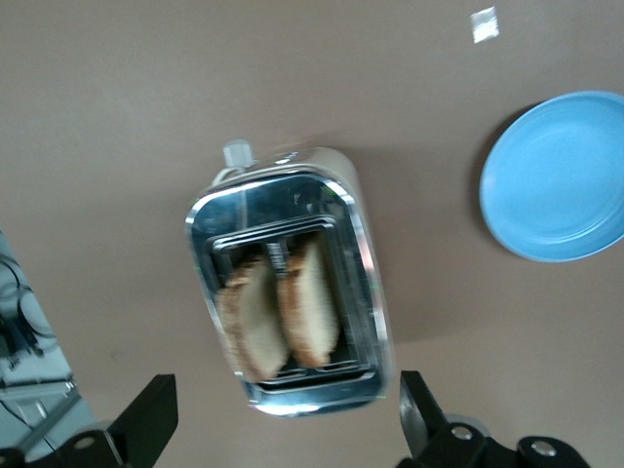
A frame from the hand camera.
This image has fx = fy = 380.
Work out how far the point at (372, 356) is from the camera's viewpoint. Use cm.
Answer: Roughly 35.0 centimeters
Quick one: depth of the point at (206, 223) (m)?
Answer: Roughly 0.321 meters
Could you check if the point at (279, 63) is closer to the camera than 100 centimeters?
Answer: Yep
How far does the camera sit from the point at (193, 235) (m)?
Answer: Roughly 0.325 meters
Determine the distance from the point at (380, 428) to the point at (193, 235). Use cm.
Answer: Roughly 46.8 centimeters
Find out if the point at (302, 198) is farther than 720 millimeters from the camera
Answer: Nope
